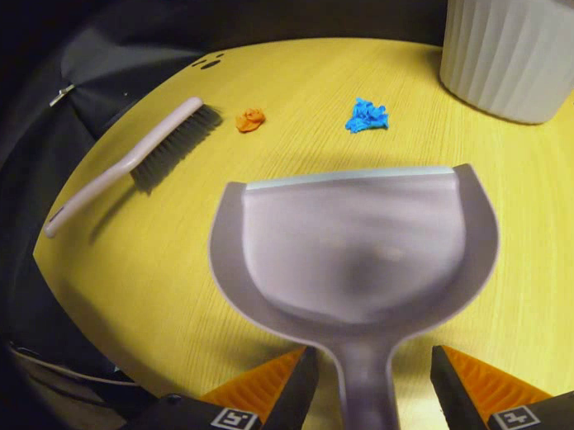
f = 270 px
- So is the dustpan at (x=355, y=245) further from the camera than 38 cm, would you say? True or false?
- False.
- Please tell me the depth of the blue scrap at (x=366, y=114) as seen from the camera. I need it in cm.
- 25.8 cm.
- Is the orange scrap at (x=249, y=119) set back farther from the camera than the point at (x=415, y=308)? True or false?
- True.
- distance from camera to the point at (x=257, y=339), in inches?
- About 7.2 in from the camera.
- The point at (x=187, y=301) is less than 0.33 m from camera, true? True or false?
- True.
